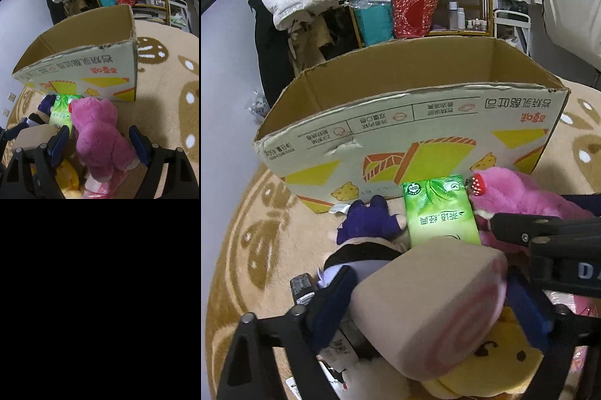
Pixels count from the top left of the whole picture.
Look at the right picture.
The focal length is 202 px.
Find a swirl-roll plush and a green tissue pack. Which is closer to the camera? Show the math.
Swirl-roll plush: pixel (432, 309), depth ≈ 7.1 cm
Green tissue pack: pixel (441, 212), depth ≈ 15.3 cm
Comparison: 7.1 < 15.3
Closer to the camera: swirl-roll plush
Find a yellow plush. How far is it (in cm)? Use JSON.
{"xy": [497, 368], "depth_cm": 8.5}
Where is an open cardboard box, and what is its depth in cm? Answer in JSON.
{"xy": [420, 130], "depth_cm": 12.6}
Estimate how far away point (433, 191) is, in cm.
16.4
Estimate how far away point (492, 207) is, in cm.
14.3
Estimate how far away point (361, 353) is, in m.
0.103
